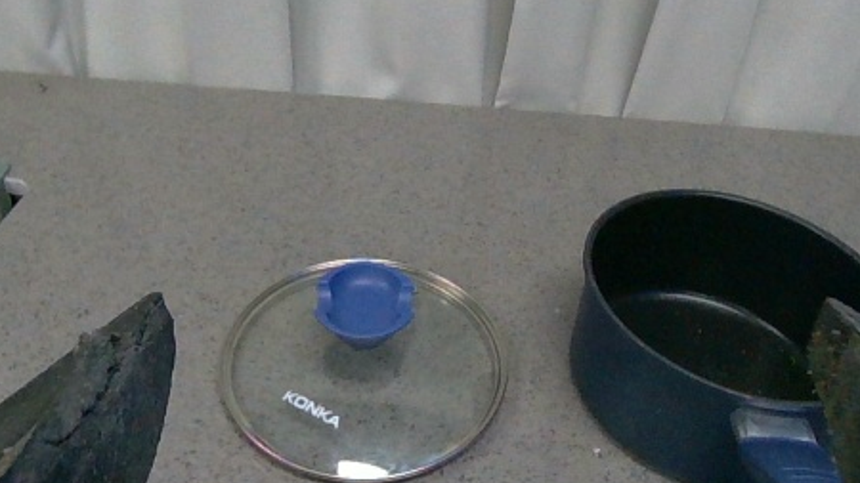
How far forward is the lid @ (364, 371), measured from the fingertips along where the gripper points, in cm? Leave out the unit.
25.9
In image terms, is the lid @ (364, 371) left of the end effector? Write 1 for yes and 0 for no.
1
Gripper vs the lid @ (364, 371) in the camera picture: move up or move down to point straight at it?
down
